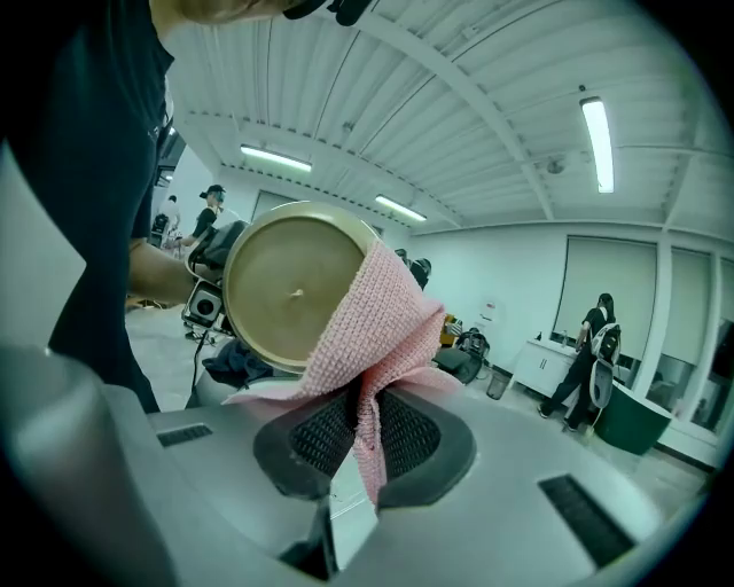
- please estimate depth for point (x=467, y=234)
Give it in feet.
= 11.6
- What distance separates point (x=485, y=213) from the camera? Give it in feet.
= 9.8
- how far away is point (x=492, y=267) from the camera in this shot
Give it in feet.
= 9.7
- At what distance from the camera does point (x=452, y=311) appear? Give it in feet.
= 11.7
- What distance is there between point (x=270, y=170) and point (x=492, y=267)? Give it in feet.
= 16.8
